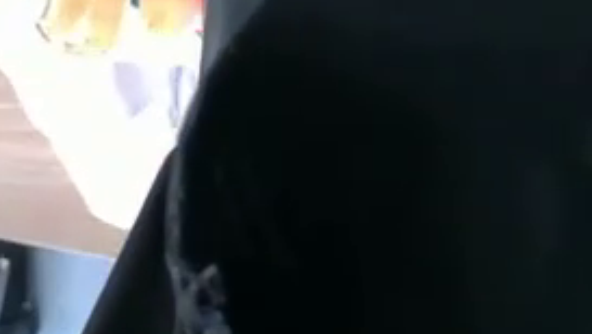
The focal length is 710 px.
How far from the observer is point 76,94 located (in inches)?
16.39

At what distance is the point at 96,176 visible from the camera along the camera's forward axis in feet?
1.440

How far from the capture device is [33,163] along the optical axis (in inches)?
25.26

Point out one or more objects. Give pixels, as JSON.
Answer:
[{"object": "dark bulk", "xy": [482, 198]}]

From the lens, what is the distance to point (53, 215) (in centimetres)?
62.6
